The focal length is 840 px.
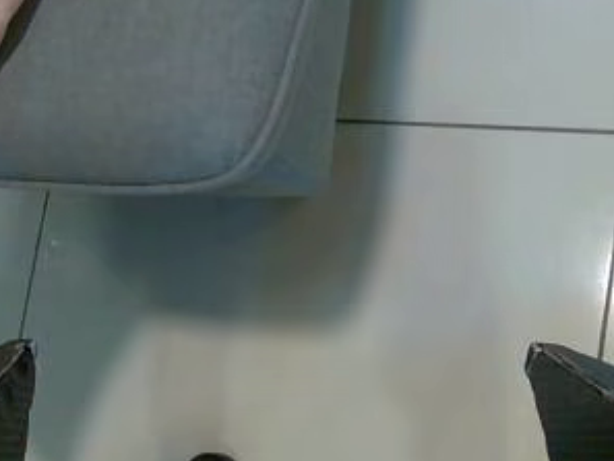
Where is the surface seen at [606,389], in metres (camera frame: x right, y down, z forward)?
(0.033, 0.018, 0.096)

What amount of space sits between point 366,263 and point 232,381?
167 millimetres

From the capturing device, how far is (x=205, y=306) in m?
0.805

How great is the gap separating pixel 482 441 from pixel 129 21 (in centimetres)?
43.3

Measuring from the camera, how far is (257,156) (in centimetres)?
46.2

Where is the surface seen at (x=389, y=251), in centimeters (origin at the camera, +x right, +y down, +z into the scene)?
(7.0, 1.8, 74.4)

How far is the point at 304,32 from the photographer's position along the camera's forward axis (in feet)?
1.564

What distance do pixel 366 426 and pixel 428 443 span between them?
5.4cm

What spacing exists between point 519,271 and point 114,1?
39.8 cm

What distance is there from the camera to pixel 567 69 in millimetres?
713

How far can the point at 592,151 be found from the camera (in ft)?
2.299

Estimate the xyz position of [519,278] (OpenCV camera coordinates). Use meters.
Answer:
(0.171, 0.039, 0.702)

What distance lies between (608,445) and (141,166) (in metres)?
0.398

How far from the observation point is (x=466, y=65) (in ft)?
2.430

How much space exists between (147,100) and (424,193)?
340 mm

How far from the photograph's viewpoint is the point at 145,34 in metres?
0.468

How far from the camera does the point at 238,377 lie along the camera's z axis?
30.50 inches

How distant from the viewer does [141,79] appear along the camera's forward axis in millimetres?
464
